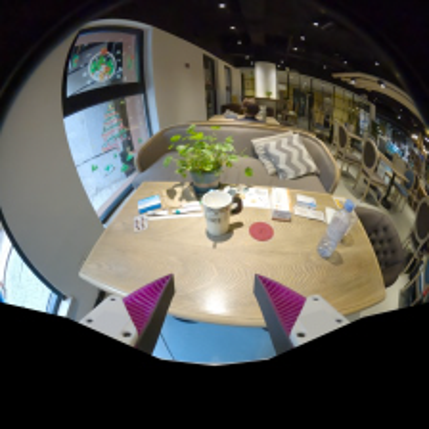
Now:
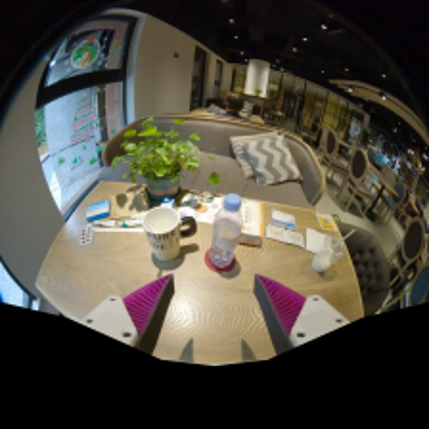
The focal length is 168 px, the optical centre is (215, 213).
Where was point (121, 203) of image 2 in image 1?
[171, 196]
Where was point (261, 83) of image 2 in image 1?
[270, 85]
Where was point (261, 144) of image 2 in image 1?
[280, 143]
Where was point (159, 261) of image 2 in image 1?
[213, 236]
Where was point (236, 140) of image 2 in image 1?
[257, 142]
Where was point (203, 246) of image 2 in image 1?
[247, 222]
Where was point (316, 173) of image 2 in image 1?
[330, 164]
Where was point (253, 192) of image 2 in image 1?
[278, 186]
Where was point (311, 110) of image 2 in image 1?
[321, 106]
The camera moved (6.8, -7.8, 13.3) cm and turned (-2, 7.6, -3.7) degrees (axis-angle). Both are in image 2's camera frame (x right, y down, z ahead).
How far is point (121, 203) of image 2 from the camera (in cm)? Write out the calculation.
In image 1: (171, 196)
Lens distortion: too large to triangulate
Estimated depth ≈ 54.7 cm
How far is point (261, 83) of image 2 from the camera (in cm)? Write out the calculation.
In image 1: (270, 85)
Lens distortion: too large to triangulate
Estimated depth ≈ 361.7 cm
